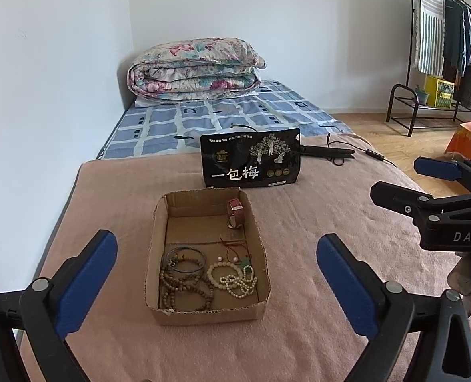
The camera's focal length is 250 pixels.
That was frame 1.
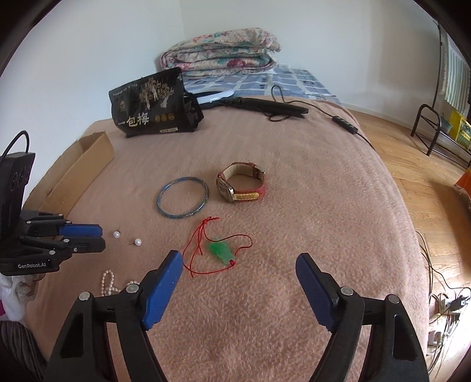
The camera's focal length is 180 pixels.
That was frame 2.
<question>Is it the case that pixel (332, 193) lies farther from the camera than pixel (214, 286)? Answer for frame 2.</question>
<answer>yes</answer>
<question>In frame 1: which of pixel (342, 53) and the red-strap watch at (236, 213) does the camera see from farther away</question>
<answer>pixel (342, 53)</answer>
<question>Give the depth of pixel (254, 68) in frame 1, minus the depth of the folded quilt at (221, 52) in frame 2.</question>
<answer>42.1 cm</answer>
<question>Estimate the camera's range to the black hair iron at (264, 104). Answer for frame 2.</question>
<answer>37.8 cm</answer>
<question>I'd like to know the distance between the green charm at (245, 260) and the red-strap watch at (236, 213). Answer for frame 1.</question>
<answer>8.7 cm</answer>
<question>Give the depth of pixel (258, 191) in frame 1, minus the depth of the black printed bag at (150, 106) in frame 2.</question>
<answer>26.9 cm</answer>
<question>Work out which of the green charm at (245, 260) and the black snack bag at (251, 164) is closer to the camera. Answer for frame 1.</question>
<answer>the green charm</answer>
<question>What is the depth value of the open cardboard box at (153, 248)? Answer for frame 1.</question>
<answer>38.4 cm</answer>
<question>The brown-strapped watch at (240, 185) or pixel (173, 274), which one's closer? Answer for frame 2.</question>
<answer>pixel (173, 274)</answer>
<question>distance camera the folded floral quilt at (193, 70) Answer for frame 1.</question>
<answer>115.6 cm</answer>
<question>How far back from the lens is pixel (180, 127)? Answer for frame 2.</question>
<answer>35.2 cm</answer>
